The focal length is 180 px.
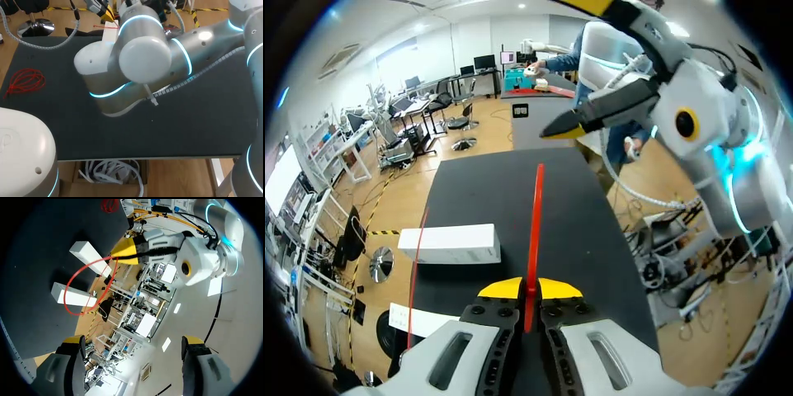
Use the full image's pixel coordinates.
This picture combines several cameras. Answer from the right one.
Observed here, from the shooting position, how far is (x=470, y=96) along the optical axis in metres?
2.183

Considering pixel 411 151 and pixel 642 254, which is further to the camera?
pixel 411 151

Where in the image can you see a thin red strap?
(536, 215)

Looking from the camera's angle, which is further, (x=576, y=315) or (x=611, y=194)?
(x=611, y=194)

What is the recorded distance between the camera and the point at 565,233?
526mm

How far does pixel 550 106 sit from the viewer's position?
1518 millimetres

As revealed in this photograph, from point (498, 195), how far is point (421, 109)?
1975 mm

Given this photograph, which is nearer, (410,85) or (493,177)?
(493,177)

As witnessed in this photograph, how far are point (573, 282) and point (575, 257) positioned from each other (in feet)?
0.252

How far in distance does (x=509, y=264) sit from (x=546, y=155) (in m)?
0.527

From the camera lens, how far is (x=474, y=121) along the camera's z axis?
2.818 m

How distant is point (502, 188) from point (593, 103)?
1.736 ft

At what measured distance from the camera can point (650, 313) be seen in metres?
0.341

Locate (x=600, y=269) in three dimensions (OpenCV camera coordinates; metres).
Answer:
(0.191, 0.186, 0.447)

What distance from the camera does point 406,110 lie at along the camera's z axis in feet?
5.197

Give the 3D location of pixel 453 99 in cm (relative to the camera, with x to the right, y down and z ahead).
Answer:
(-124.1, -163.7, 217.1)

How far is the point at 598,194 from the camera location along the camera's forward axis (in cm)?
63.0

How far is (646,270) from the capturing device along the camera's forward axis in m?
0.977
